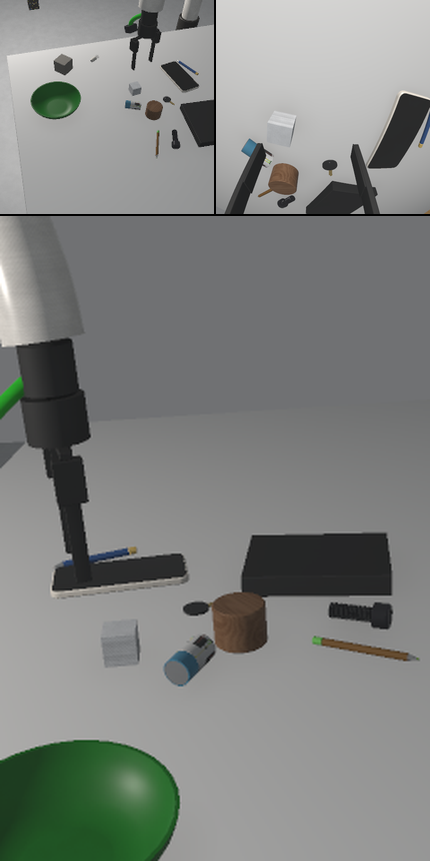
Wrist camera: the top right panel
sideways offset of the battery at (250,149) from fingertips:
Left 0.095 m.
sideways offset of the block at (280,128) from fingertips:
Left 0.035 m.
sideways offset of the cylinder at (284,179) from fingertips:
Left 0.047 m.
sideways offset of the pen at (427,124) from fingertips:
Right 0.200 m.
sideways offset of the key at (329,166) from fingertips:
Right 0.029 m.
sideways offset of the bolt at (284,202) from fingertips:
Left 0.073 m.
